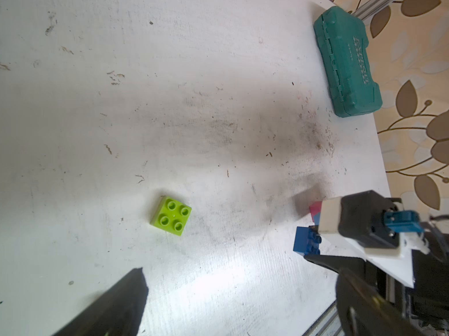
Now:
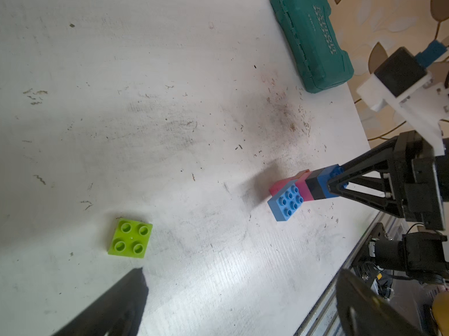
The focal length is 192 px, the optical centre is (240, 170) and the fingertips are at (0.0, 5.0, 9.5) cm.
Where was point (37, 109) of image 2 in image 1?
[115, 89]
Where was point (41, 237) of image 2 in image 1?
[101, 198]
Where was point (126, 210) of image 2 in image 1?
[170, 191]
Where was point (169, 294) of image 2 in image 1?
[193, 275]
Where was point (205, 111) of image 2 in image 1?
[245, 116]
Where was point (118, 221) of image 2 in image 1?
[164, 199]
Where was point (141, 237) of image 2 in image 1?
[182, 217]
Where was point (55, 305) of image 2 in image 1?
[103, 261]
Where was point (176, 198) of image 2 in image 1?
[211, 189]
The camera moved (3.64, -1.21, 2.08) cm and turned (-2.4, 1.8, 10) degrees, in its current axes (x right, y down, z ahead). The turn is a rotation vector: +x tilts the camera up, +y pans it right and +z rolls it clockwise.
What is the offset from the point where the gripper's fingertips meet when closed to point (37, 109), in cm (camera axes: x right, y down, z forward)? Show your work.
In image 1: (115, 89)
Lens distortion: small
Without the rotation = (115, 89) rotated by (2.4, -1.8, -10) degrees = (91, 102)
Disparity in x = 91 - 37 = 54 px
Pixels from centre = 91 - 240 = -149 px
Depth = (focal length * move right - pixels from centre * move ahead) / disparity = (192 * 3.64 - (-149) * 2.08) / 54 = (698.88 - (-309.92)) / 54 = 1008.8 / 54 = 18.7 cm
Right of the camera ≈ -19.8 cm
Down from the camera ≈ -5.6 cm
Offset = (right, down, depth) - fingertips = (-19.8, -5.6, 18.7) - (0.0, 5.0, 9.5) = (-19.8, -10.6, 9.2) cm
Between the fingers? no
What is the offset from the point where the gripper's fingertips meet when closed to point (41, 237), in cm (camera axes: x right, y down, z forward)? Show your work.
In image 1: (101, 198)
Lens distortion: small
Without the rotation = (101, 198) rotated by (2.4, -1.8, -10) degrees = (99, 215)
Disparity in x = 99 - 41 = 58 px
Pixels from centre = 99 - 240 = -141 px
Depth = (focal length * move right - pixels from centre * move ahead) / disparity = (192 * 3.64 - (-141) * 2.08) / 58 = (698.88 - (-293.28)) / 58 = 992.16 / 58 = 17.1 cm
Right of the camera ≈ -17.8 cm
Down from the camera ≈ 5.6 cm
Offset = (right, down, depth) - fingertips = (-17.8, 5.6, 17.1) - (0.0, 5.0, 9.5) = (-17.8, 0.6, 7.6) cm
Between the fingers? no
